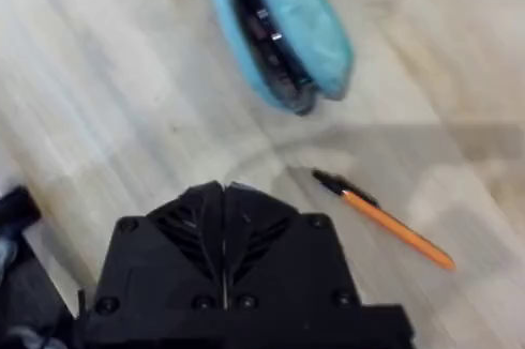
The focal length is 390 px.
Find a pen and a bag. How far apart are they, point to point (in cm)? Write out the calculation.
Pen: at (383, 218), depth ≈ 35.4 cm
Bag: at (286, 36), depth ≈ 28.7 cm
Offset in the image plane ≈ 17.4 cm
Depth offset = 35.4 − 28.7 = 6.7 cm
Straight-line distance = √(offset in the image plane² + depth offset²) = √(17.4² + 6.7²) = 18.6 cm
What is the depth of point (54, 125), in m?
0.442
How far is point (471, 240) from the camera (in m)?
0.344
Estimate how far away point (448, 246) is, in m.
0.350
